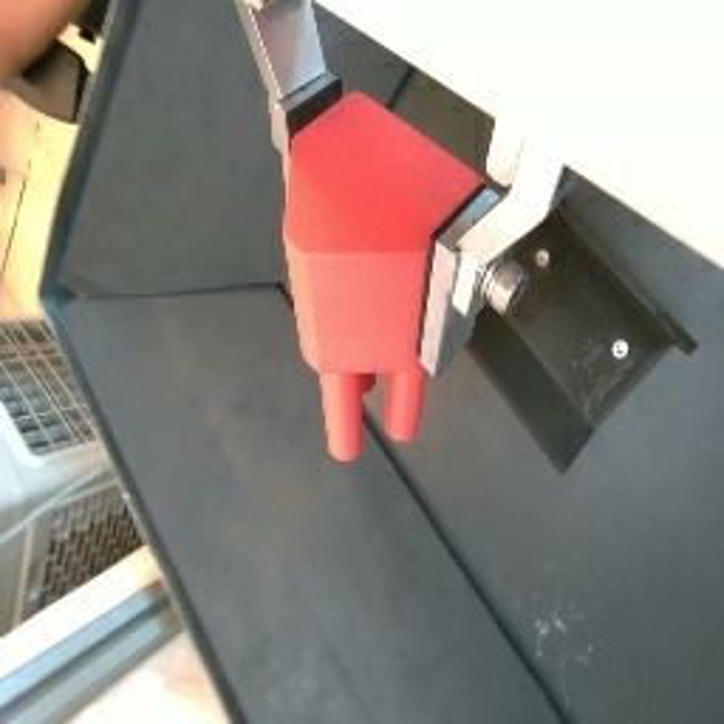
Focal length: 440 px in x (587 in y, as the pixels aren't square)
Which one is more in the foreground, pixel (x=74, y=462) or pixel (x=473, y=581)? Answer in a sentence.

When pixel (x=74, y=462) and pixel (x=473, y=581) are compared by distance to the camera, the closer is pixel (x=473, y=581).

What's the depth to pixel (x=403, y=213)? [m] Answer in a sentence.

Relative to the camera, pixel (x=403, y=213) sits at a depth of 0.112 m.

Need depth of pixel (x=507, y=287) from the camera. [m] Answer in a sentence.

From the viewpoint of this photo, pixel (x=507, y=287) is 0.100 m away.

